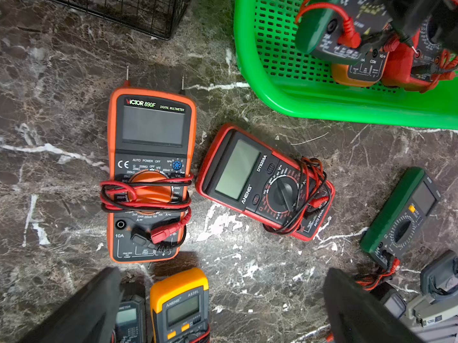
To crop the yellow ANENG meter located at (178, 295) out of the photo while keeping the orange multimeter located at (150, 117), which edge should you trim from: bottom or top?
bottom
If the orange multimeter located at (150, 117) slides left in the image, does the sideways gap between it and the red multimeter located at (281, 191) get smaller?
no
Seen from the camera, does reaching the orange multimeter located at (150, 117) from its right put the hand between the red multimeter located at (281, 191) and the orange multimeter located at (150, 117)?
yes
